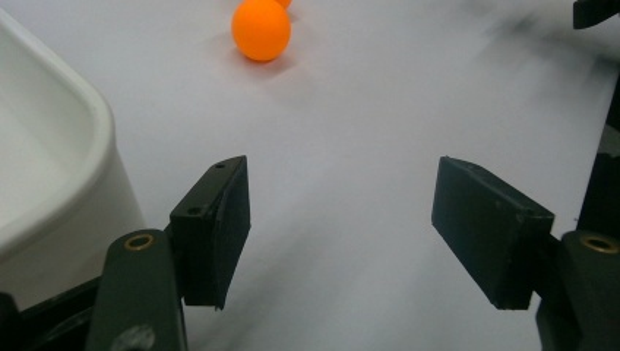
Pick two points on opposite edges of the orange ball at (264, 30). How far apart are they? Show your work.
Real size: about 3.8 cm
Endpoints: (231, 30), (290, 30)
Apparent size = 290 - 231 = 59 px
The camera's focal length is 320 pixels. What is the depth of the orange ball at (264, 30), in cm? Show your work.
Distance = focal length * real size / apparent size = 320 * 3.8 / 59 = 20.6 cm
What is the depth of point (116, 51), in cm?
21.0
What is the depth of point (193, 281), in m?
0.07
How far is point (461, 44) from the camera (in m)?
0.29
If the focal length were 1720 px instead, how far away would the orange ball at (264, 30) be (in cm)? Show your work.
Distance = focal length * real size / apparent size = 1720 * 3.8 / 59 = 110.8 cm
